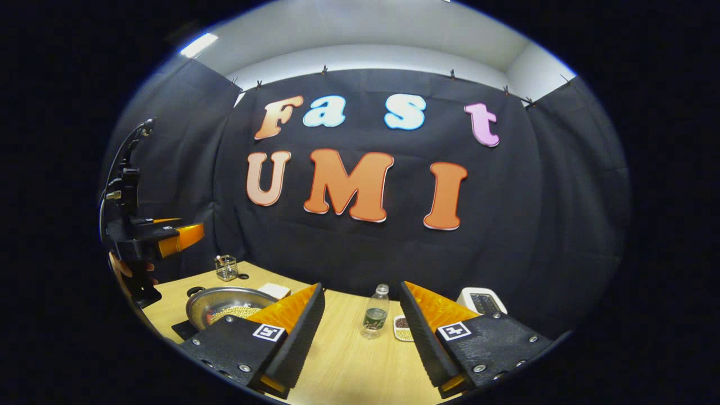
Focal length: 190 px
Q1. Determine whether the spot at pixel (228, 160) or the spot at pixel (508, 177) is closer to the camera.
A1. spot at pixel (508, 177)

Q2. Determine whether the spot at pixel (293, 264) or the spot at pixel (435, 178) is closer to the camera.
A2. spot at pixel (435, 178)

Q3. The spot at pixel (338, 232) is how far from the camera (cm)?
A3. 73.3

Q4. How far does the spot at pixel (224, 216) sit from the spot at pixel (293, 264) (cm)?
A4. 47.6

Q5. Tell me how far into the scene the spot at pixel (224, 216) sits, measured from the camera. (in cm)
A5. 75.5

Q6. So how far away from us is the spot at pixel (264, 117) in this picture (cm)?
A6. 70.9

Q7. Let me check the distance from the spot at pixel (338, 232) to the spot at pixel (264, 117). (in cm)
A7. 74.5

